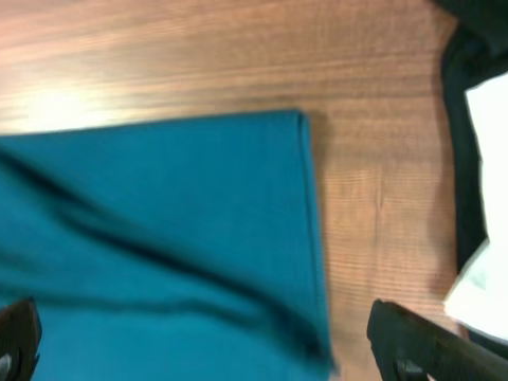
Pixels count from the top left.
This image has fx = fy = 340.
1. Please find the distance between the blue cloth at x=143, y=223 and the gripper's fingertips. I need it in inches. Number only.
7.9
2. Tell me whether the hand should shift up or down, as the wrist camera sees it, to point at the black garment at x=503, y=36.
up
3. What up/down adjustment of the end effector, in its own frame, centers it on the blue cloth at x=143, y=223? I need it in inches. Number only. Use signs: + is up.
-2.9
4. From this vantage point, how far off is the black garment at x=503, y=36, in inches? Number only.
7.6
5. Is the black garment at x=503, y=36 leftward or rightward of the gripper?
right
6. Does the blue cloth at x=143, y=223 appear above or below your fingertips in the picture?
above
